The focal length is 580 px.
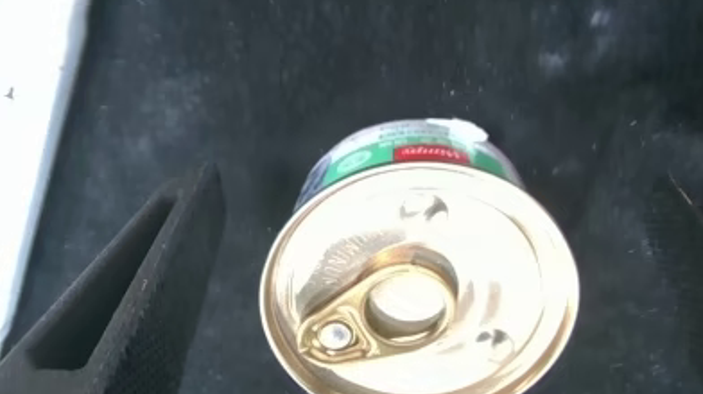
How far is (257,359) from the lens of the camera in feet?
0.564

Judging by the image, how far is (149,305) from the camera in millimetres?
91

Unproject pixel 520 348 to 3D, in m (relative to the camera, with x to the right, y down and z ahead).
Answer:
(0.036, 0.032, 0.120)

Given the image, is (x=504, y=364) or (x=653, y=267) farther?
(x=653, y=267)

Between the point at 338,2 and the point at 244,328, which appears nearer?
the point at 338,2

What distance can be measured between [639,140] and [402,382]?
0.260 feet

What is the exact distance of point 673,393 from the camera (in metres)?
0.168

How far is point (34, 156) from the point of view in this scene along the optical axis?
0.446 ft

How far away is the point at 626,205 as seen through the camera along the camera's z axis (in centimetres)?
14.2

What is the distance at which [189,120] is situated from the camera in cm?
14.0

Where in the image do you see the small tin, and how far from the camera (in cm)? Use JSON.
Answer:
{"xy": [420, 301], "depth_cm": 11.8}

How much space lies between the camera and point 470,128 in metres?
0.128

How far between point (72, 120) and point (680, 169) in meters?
0.146

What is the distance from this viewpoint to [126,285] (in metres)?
0.098

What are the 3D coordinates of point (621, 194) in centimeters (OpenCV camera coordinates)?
(6.7, -0.1, 14.1)

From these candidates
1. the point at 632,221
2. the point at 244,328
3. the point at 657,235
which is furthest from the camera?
the point at 244,328

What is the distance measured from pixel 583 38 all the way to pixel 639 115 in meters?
0.023
